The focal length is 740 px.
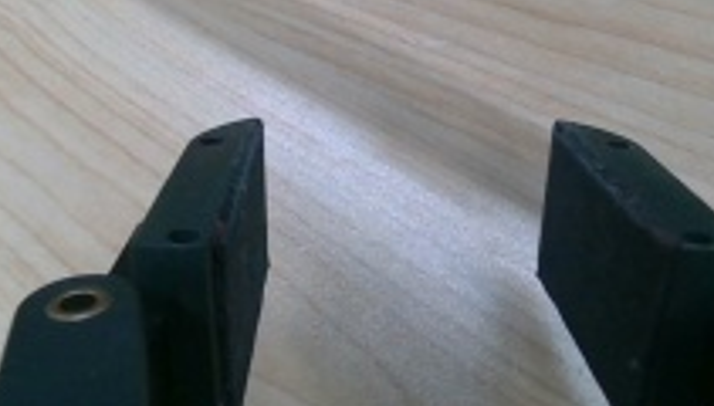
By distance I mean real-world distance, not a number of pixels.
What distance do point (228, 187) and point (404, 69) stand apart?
68mm

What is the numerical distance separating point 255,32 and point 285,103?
0.019 m

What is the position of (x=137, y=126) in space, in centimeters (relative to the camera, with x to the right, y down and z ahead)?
(-4.1, -1.4, 13.7)

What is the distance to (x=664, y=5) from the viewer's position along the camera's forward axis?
0.145m

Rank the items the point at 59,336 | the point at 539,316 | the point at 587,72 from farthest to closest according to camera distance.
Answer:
the point at 587,72 > the point at 539,316 > the point at 59,336

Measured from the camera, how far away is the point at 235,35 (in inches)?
5.76

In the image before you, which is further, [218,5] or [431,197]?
[218,5]

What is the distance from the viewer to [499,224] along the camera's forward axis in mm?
124

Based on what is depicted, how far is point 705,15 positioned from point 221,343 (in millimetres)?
119

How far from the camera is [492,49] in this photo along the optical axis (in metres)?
0.142

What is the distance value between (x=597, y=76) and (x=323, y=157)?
5.4 cm

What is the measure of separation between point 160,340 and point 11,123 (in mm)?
87

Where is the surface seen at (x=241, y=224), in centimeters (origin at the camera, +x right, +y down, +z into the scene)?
(-1.3, 0.2, 8.3)

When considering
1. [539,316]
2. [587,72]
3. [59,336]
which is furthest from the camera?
[587,72]

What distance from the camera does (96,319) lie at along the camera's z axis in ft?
0.217

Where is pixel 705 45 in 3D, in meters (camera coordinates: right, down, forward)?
(0.067, -0.030, 0.140)

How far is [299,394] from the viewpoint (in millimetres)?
113

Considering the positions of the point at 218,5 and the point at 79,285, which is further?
the point at 218,5

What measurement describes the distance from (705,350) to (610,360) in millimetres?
11

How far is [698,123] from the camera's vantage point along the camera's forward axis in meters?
0.132

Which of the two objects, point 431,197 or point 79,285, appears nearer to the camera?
point 79,285

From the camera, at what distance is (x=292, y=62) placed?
0.142 m

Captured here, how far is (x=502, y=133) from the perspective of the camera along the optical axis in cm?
13.3
